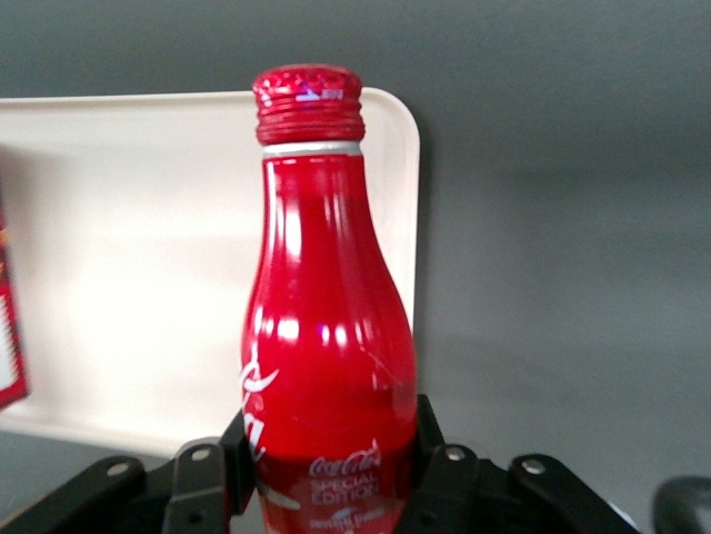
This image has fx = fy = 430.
What's the depth to the spot at (644, 485)? Answer: 26.6 centimeters
The spot at (672, 199) — depth? Answer: 24.2 centimeters
distance camera the spot at (598, 437) Answer: 26.8 centimeters
What's nearer the camera in this picture, the spot at (9, 387) or the spot at (358, 251)? Answer: the spot at (358, 251)
How far do you reckon the spot at (672, 199) is from the spot at (598, 437)? Answer: 15.1 centimeters
